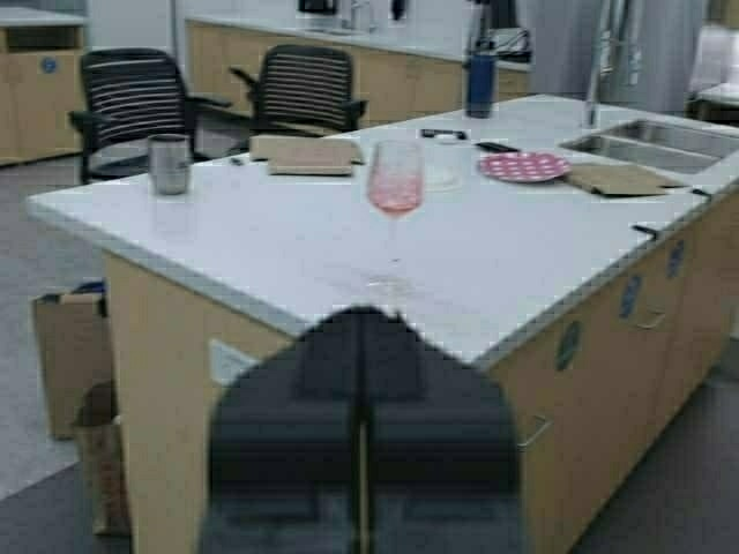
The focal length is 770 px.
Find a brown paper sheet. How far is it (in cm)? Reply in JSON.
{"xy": [306, 154], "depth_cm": 174.0}
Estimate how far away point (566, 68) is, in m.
3.76
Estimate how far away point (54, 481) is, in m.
1.92
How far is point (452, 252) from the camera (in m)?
1.26
